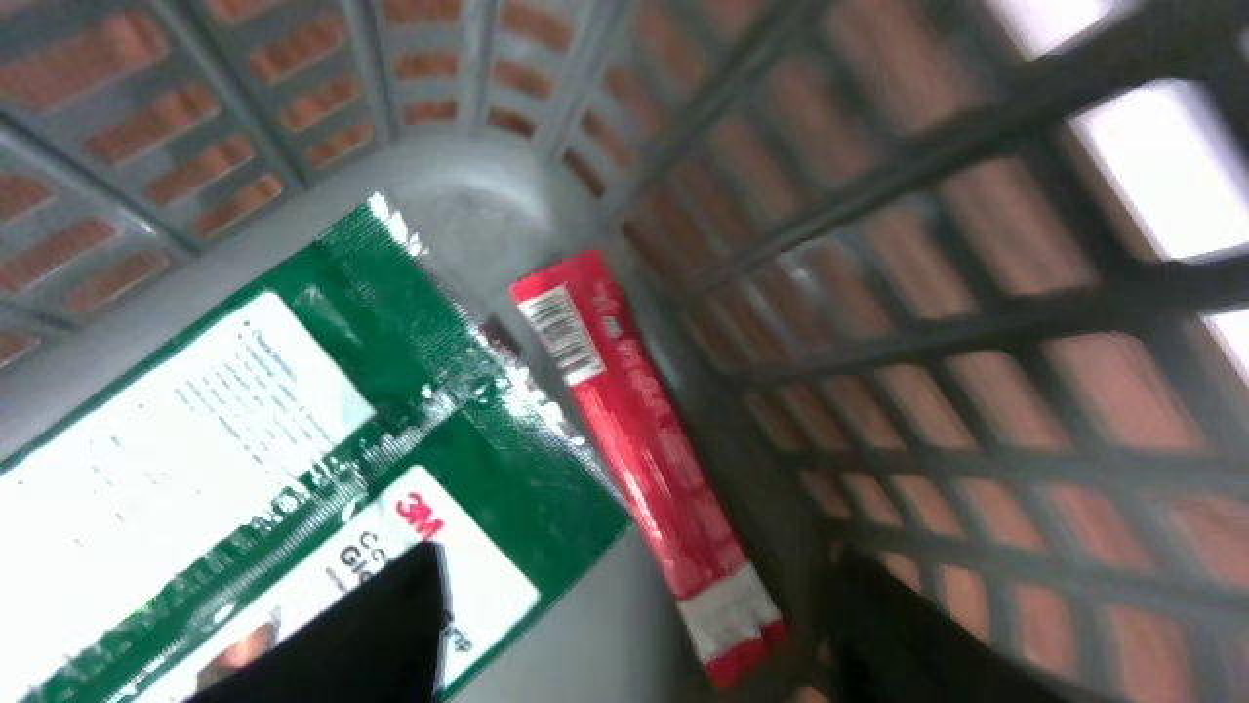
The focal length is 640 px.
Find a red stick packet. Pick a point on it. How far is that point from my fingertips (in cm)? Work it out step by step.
Where the fingertips would meet: pixel (621, 576), depth ≈ 9.5 cm
Red stick packet: pixel (635, 459), depth ≈ 22.2 cm
Forward = object depth - fingertip depth = 22.2 - 9.5 = 12.7 cm
Right of the fingertips ≈ 0.3 cm
Down from the fingertips ≈ 0.4 cm
Straight-line distance = √(forward² + right² + down²) = √(12.7² + 0.3² + 0.4²) = 12.7 cm
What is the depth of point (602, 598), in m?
0.219
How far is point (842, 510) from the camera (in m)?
0.220
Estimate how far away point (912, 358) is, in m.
0.156
